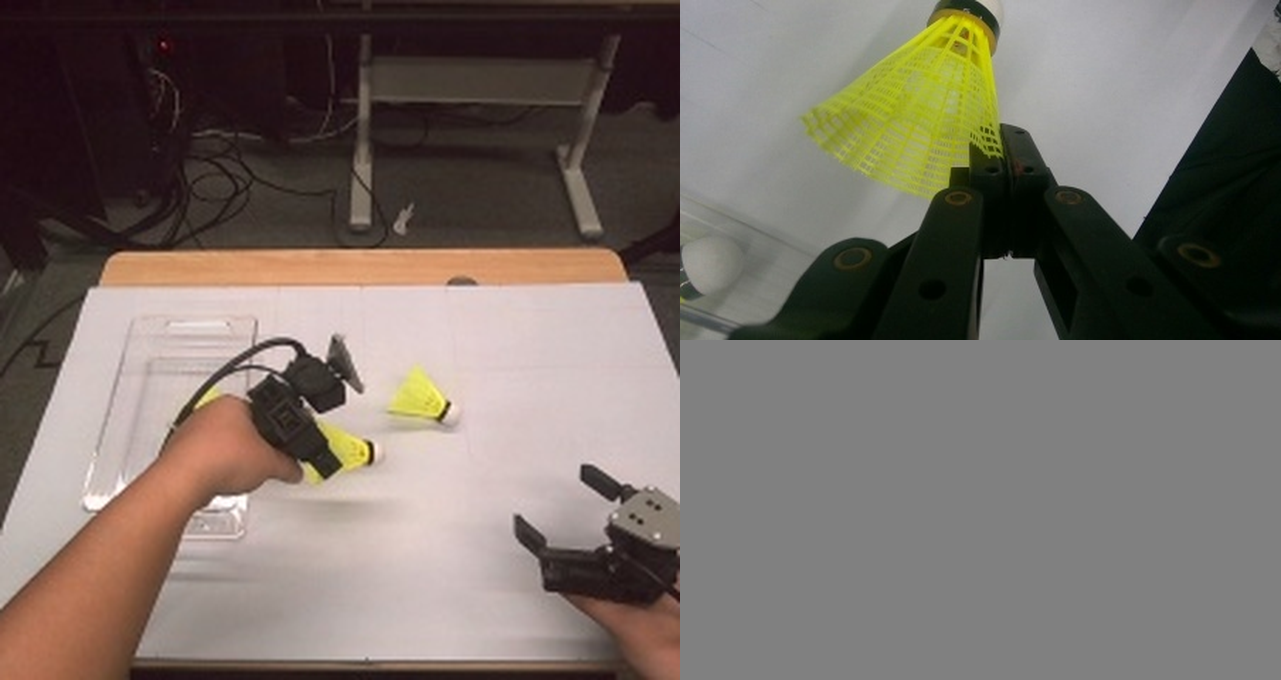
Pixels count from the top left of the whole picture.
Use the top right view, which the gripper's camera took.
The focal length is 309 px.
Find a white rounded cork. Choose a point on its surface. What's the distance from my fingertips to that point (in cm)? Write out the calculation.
Where the fingertips would meet: at (994, 157), depth ~ 10.8 cm
White rounded cork: at (708, 264), depth ~ 14.2 cm
Forward = object depth - fingertip depth = 14.2 - 10.8 = 3.4 cm
Right of the fingertips ~ -13.1 cm
Down from the fingertips ~ 4.8 cm
Straight-line distance = sqrt(forward**2 + right**2 + down**2) = sqrt(3.4**2 + (-13.1)**2 + 4.8**2) = 14.4 cm
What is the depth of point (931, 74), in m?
0.104
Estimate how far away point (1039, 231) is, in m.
0.086
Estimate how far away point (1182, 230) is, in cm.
28.5
